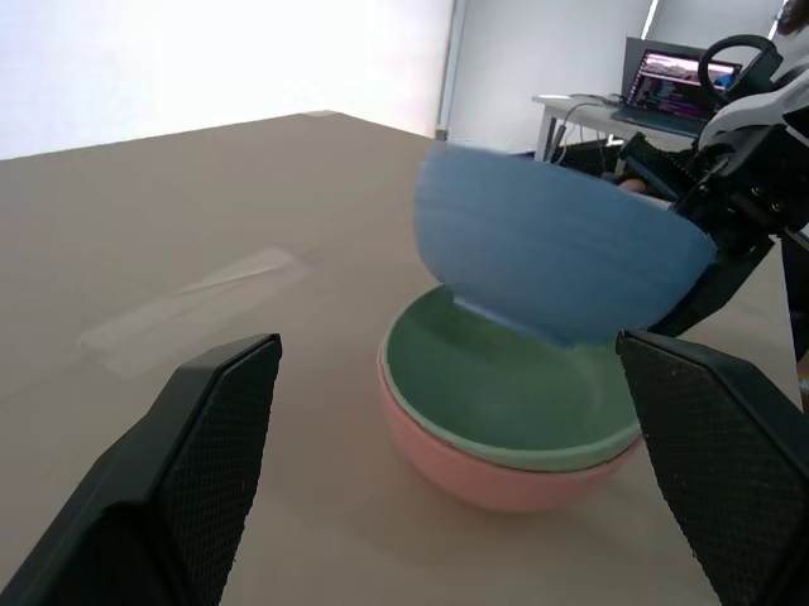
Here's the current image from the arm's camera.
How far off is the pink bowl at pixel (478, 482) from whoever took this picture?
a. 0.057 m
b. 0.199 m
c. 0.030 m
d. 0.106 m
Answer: b. 0.199 m
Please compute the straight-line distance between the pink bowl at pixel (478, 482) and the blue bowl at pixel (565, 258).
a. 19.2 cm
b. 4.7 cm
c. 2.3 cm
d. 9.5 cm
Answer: d. 9.5 cm
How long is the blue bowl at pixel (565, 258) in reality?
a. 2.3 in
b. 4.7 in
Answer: b. 4.7 in
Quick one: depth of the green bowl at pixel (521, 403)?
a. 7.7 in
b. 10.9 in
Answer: b. 10.9 in
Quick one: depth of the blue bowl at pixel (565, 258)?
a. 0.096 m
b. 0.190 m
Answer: b. 0.190 m
